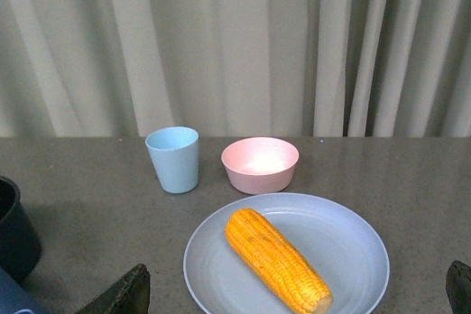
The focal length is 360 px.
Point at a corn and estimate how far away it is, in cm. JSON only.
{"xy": [263, 248], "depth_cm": 38.0}
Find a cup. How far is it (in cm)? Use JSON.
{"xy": [161, 144], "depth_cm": 54.8}
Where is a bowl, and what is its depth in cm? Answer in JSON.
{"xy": [260, 162], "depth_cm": 60.2}
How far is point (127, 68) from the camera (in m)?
0.64
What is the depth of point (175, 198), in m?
0.54
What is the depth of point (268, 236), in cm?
39.0
